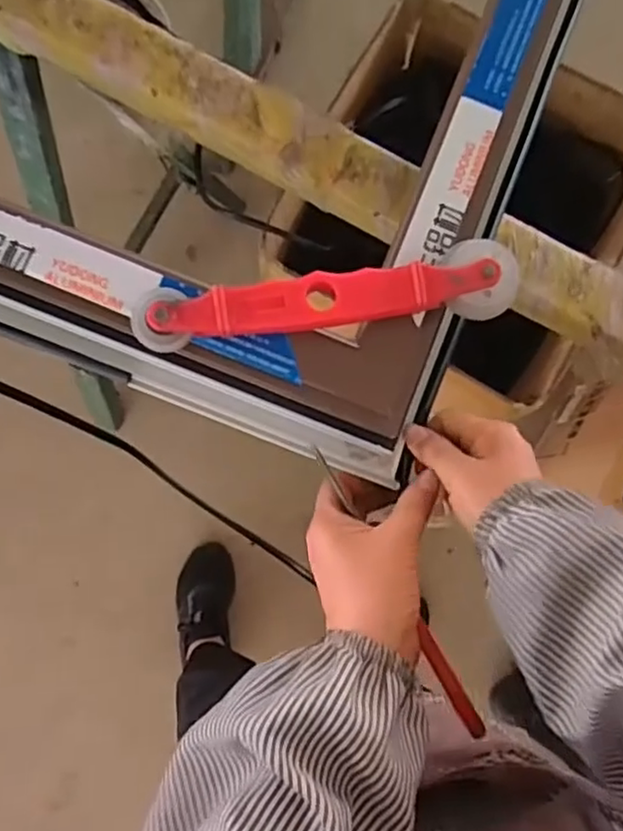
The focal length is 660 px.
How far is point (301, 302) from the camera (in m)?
0.332
